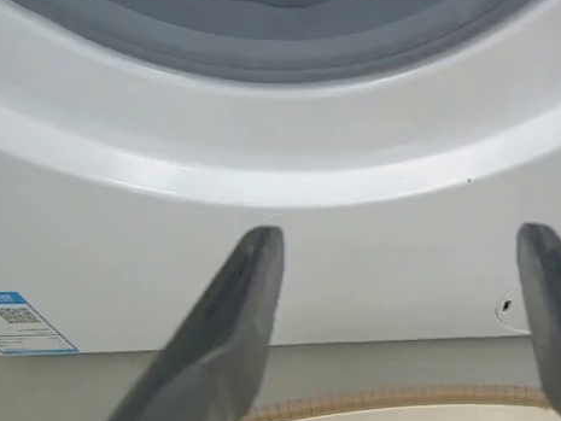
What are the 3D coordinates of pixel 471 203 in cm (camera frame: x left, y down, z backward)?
(-11.7, -0.4, -35.4)

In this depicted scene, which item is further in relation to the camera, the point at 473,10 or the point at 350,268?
the point at 350,268

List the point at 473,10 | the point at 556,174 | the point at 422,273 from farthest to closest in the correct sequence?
the point at 422,273 > the point at 556,174 > the point at 473,10

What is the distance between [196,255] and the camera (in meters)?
0.427

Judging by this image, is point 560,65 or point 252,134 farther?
point 252,134

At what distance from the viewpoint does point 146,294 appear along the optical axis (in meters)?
0.478

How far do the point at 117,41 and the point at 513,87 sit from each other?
0.206 m

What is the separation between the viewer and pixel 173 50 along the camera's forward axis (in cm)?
31.6

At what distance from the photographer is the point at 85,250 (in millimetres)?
432

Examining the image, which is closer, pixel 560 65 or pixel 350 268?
pixel 560 65

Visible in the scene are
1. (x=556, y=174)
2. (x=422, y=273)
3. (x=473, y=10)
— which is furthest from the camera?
(x=422, y=273)

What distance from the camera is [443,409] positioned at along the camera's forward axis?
1.197ft

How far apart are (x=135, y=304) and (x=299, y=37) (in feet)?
0.889

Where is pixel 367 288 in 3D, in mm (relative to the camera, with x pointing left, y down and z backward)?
(-65, 60, -446)

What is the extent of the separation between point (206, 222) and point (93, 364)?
274 mm

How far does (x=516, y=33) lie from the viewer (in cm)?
27.9

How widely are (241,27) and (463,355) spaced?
0.361 metres

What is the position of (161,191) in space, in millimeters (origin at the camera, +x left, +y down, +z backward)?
(70, -11, -375)

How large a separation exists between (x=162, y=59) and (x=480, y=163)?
0.183 m

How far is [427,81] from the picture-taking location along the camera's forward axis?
1.017 ft

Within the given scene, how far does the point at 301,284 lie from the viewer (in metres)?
0.446

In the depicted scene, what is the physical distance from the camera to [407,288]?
0.443 metres

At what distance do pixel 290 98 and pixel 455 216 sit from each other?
128 millimetres
